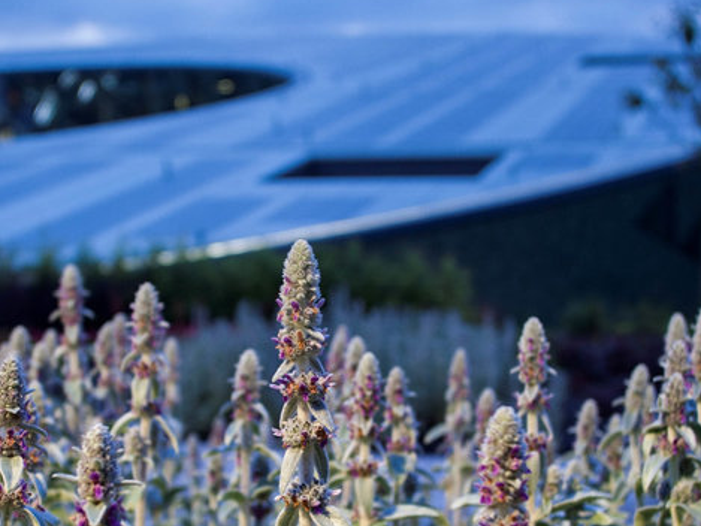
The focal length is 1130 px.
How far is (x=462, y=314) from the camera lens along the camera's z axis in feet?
47.4

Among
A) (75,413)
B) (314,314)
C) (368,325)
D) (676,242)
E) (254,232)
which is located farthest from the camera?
(676,242)

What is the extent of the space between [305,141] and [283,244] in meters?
7.43

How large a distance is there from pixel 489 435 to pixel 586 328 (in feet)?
48.4

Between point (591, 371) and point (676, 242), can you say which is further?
point (676, 242)

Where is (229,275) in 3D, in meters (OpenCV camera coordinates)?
(-1.58, 0.17, 14.70)

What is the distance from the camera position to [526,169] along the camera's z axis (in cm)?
1949

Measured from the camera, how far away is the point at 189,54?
106ft

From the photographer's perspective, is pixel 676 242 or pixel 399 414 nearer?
pixel 399 414

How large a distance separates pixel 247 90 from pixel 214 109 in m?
3.80

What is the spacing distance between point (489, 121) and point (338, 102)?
430 centimetres

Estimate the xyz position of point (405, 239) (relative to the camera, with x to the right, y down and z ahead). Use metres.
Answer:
(0.85, -0.36, 17.60)

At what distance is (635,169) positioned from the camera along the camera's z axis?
60.5 feet

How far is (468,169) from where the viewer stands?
20807mm

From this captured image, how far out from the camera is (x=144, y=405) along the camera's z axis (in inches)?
127

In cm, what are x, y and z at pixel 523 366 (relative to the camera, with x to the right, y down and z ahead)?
(48, 29, 313)

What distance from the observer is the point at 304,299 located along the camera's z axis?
2.11 meters

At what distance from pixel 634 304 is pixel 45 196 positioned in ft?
35.9

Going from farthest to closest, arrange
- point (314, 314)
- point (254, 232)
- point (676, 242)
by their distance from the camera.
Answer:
point (676, 242) → point (254, 232) → point (314, 314)

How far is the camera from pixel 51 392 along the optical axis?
3.76 meters

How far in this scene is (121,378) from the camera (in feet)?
12.5

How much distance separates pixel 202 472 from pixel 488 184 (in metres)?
14.8

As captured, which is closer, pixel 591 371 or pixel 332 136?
pixel 591 371
